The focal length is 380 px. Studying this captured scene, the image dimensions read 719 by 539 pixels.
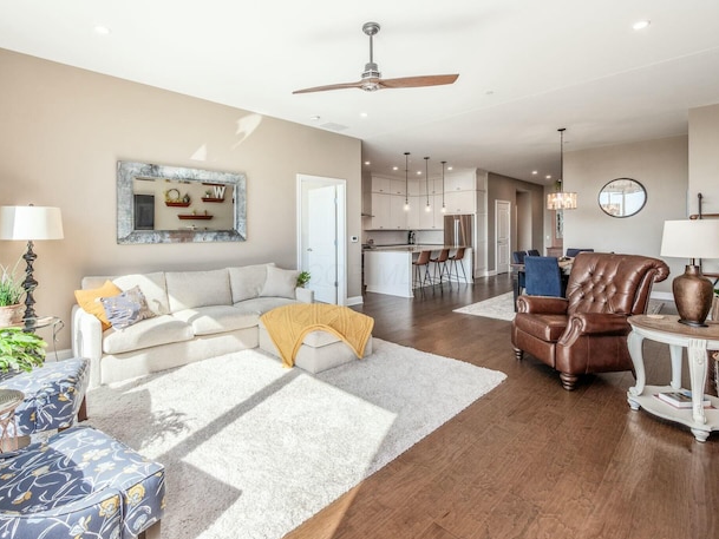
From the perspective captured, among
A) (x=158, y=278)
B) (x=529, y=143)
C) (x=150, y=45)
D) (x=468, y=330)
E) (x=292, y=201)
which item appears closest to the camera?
(x=150, y=45)

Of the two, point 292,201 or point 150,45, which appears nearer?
point 150,45

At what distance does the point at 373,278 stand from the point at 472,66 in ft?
15.9

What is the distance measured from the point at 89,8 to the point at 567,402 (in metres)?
4.67

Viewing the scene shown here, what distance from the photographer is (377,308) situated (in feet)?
20.8

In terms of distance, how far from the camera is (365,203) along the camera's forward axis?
9.68m

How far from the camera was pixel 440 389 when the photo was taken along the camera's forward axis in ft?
9.92

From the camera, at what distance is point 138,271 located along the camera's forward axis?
4.35 meters

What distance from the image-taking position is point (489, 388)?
3.05 m

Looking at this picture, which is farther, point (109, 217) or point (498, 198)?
point (498, 198)

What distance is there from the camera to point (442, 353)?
3959mm

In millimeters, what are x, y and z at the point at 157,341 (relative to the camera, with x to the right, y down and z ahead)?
(-1825, 653, 3420)

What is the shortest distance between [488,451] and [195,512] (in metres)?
1.56

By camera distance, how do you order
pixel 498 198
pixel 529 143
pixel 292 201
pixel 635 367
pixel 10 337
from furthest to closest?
pixel 498 198, pixel 529 143, pixel 292 201, pixel 635 367, pixel 10 337

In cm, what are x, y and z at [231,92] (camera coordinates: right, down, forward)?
(-152, -211, 456)

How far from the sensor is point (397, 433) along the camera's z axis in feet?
7.76

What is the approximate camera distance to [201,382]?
3214 mm

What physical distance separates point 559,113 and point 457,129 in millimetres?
1449

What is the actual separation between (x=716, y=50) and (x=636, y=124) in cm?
256

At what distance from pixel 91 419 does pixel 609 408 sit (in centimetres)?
364

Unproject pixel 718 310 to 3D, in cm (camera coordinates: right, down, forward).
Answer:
(310, 36, 329)

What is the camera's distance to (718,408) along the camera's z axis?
2.44 metres
